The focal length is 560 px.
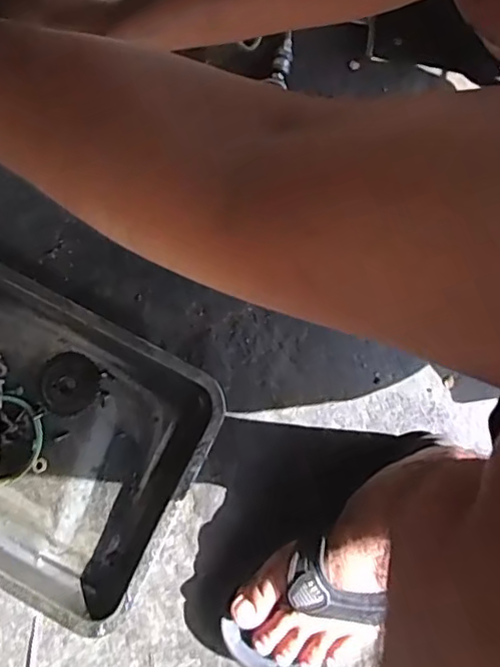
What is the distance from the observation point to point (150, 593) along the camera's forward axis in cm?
59.6

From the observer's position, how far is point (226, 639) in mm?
571

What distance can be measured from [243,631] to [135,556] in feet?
0.382

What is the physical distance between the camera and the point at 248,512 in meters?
0.608

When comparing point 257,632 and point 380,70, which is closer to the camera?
point 257,632

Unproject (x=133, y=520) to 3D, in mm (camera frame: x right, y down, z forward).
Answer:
(-116, 172, 592)

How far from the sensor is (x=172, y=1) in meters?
0.342

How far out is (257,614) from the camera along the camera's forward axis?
565 millimetres

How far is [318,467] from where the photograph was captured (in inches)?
24.48

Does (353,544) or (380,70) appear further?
(380,70)

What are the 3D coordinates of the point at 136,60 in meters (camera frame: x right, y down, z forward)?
(-0.047, -0.112, 0.210)

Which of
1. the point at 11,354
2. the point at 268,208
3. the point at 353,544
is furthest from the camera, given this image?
the point at 11,354

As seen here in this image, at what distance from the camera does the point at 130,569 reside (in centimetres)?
57.8

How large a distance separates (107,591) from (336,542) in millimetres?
219

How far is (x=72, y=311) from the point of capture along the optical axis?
1.836 ft

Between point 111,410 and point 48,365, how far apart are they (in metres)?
0.081

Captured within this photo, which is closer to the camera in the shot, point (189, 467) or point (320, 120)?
point (320, 120)

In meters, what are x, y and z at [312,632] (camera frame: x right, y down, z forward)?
(0.051, 0.248, 0.557)

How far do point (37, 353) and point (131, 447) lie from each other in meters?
0.137

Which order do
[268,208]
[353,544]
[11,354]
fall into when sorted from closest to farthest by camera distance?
1. [268,208]
2. [353,544]
3. [11,354]

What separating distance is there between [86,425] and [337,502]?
0.853ft

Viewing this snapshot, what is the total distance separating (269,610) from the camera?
1.848 feet

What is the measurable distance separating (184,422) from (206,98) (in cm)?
43.7
